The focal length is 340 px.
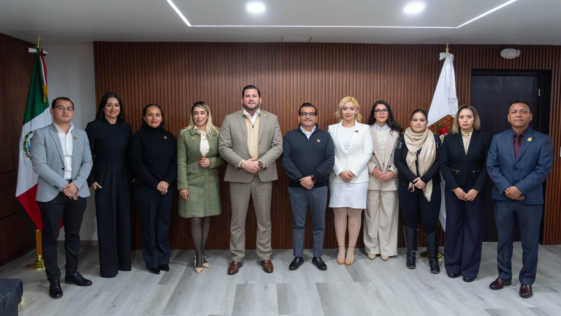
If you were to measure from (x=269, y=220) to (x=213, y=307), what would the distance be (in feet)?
3.56

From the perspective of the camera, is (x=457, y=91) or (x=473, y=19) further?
(x=457, y=91)

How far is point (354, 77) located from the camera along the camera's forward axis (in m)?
4.11

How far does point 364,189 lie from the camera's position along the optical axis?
12.0 feet

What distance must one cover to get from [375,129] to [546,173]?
1.57 metres

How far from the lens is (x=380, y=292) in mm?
3049

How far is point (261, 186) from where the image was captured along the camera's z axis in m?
3.53

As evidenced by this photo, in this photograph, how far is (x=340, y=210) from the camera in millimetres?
3758

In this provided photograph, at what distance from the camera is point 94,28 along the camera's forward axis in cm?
348

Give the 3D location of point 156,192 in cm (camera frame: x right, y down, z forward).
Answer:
(-125, 35, 344)

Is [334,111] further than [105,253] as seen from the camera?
Yes

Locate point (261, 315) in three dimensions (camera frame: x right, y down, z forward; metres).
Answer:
(-0.15, 1.23, 2.68)

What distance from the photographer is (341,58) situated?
4098 millimetres

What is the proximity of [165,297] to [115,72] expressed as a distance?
8.52 feet

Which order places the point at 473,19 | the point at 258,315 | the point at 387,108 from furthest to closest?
the point at 387,108, the point at 473,19, the point at 258,315

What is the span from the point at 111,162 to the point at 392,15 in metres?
2.99

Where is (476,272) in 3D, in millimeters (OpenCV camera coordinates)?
(1895, 1108, 3283)

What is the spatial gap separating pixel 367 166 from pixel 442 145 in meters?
0.78

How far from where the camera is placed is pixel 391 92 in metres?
4.17

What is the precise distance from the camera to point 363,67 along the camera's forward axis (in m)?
4.12

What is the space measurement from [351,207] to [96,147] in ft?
8.85

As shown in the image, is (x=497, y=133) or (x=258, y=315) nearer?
(x=258, y=315)

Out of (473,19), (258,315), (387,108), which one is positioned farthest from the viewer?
(387,108)
